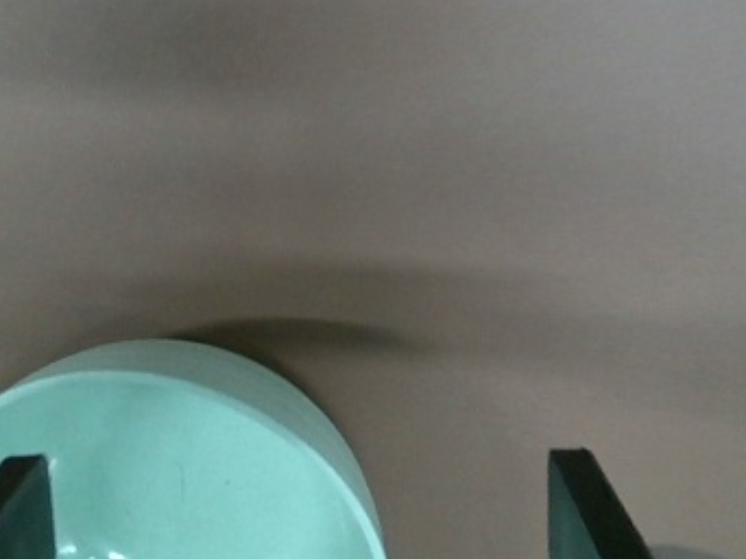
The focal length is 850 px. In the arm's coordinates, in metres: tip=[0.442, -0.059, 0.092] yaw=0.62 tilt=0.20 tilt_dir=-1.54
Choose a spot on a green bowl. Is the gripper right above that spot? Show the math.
Green bowl: at (219, 536)
Going straight down, the gripper lands at: (353, 270)
Offset right in the image ≈ -0.045 m
Offset up in the image ≈ -0.093 m
Image right, in the arm's axes = (cos(yaw), sin(yaw)) = (cos(0.62), sin(0.62)) = (0.814, 0.581)
Image up, in the arm's axes = (-sin(yaw), cos(yaw)) = (-0.581, 0.814)
Move = offset right × image right + offset up × image up = -0.045 × (0.814, 0.581) + (-0.093) × (-0.581, 0.814) = (0.017, -0.102) m
Goal = tip + move = (0.442, -0.059) + (0.017, -0.102) = (0.459, -0.161) m
Length of the move = √(0.017² + (-0.102)²) = 0.103 m
Lined up (within 0.02 m)? 0.103 ≥ 0.02, so no
